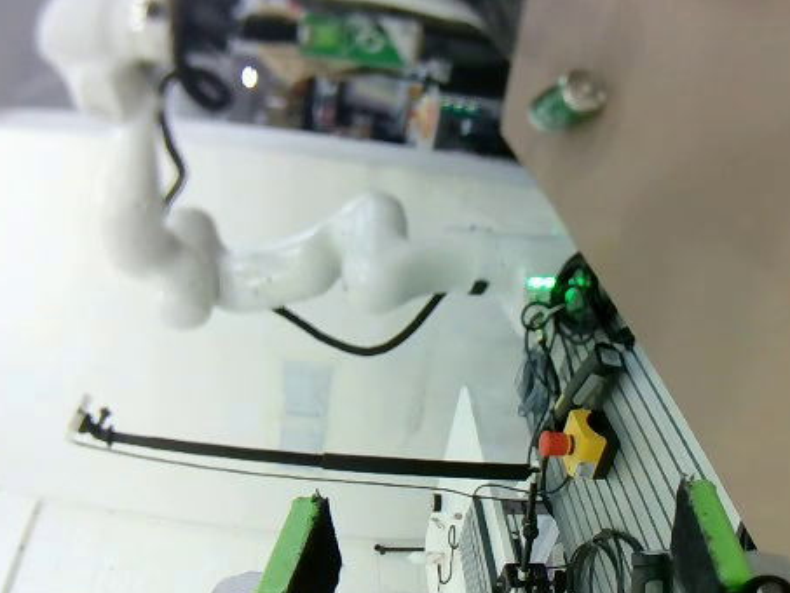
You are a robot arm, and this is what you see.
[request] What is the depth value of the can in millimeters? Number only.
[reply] 698
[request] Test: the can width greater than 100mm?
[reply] No.
